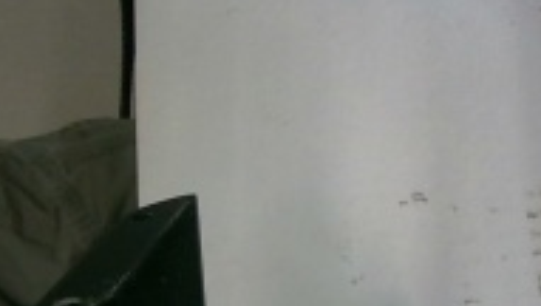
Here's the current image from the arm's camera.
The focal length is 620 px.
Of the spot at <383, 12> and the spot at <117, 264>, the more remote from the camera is the spot at <383, 12>.
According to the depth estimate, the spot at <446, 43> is 37.0 cm from the camera.
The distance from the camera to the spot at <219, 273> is 35.3 cm.
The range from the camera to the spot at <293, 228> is 35.3 cm.
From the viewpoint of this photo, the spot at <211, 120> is 38.1 cm away.
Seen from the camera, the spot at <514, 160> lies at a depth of 34.3 cm.
